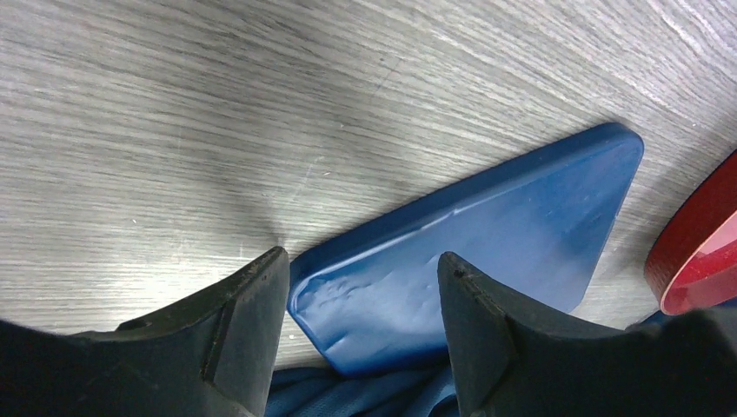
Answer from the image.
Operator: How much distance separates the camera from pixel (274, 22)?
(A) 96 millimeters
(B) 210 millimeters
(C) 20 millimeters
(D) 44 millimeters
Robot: (A) 96 millimeters
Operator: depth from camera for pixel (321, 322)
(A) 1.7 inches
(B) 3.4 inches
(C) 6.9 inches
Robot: (C) 6.9 inches
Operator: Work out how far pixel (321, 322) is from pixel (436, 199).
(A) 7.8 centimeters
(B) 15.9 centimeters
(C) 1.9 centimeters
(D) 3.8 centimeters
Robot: (A) 7.8 centimeters
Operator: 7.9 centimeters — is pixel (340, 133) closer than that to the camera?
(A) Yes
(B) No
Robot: (B) No
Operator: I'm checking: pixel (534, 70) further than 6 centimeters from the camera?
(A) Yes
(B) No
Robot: (A) Yes
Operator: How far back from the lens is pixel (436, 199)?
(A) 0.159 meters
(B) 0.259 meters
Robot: (A) 0.159 meters
